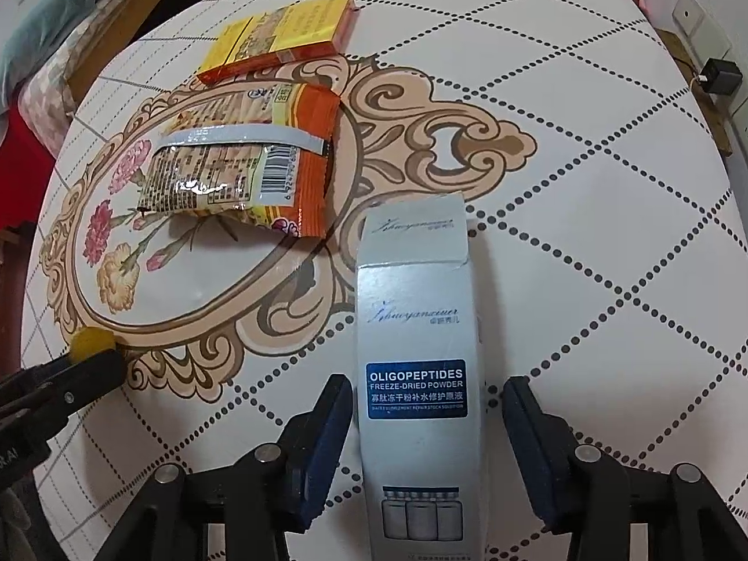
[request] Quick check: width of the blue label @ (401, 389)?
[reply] ~17 millimeters.
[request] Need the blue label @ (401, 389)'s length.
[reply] ~30 millimeters.
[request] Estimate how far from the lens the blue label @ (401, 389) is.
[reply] ~103 millimeters.
